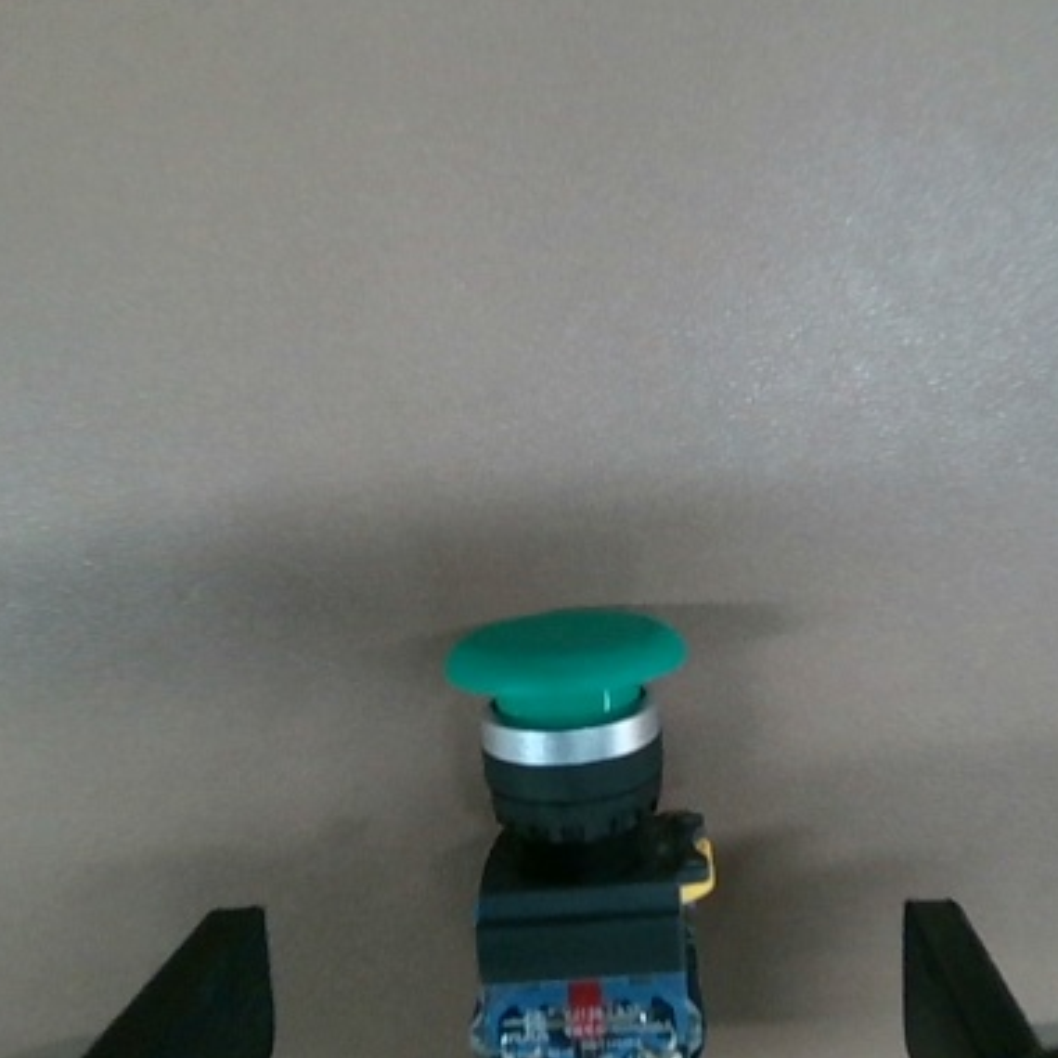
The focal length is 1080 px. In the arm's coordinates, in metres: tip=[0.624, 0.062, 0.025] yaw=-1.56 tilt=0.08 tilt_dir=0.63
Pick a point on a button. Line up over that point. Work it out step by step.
Button: at (574, 878)
Where the gripper would land: (587, 922)
Gap right in the picture: about -0.003 m
Gap up in the picture: about 0.005 m
Picture right, in the arm's axes = (cos(yaw), sin(yaw)) = (cos(-1.56), sin(-1.56)) = (0.011, -1.000)
Picture up, in the arm's axes = (-sin(yaw), cos(yaw)) = (1.000, 0.011)
Move = gap right * picture right + gap up * picture up = -0.003 * (0.011, -1.000) + 0.005 * (1.000, 0.011) = (0.005, 0.003) m
Target = tip + move = (0.624, 0.062) + (0.005, 0.003) = (0.629, 0.065) m
Length of the move = sqrt(0.005^2 + 0.003^2) = 0.006 m
Lined up to begin with (within 0.02 m)? 0.006 < 0.02, so yes
